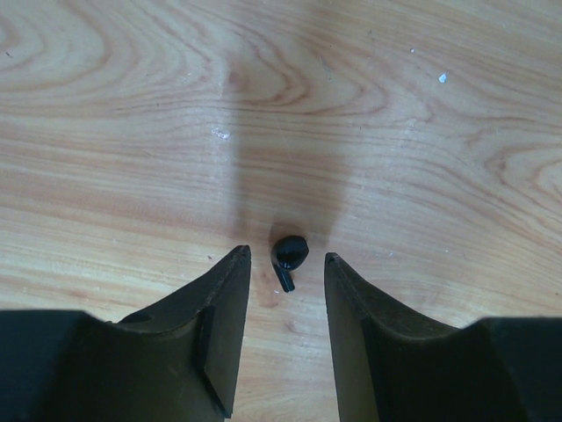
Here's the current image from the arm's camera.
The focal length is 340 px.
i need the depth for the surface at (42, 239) 16.3 centimetres.
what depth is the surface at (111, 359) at 4.0 centimetres.
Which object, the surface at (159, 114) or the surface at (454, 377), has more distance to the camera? The surface at (159, 114).
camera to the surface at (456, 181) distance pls 14.1 centimetres.
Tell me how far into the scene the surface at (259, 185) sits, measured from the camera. 14.5 centimetres.
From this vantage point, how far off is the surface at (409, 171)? 13.9 centimetres.
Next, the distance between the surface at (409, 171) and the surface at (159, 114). 10.1 centimetres.
